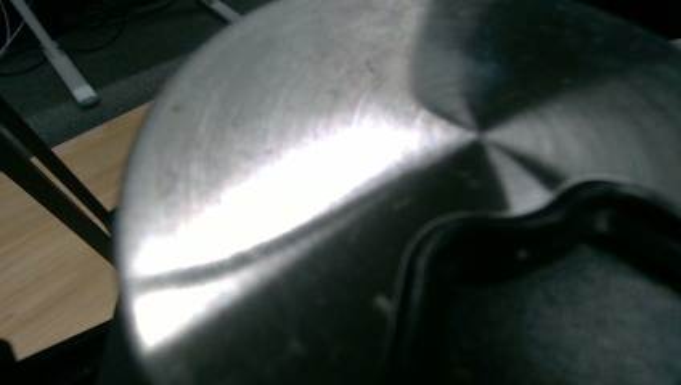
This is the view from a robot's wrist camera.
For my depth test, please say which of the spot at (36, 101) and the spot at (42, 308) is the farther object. the spot at (36, 101)
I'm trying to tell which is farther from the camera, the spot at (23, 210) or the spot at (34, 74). the spot at (34, 74)
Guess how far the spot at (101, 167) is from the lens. 0.41 metres
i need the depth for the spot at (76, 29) 1.58 metres
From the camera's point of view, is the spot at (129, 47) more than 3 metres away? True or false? false
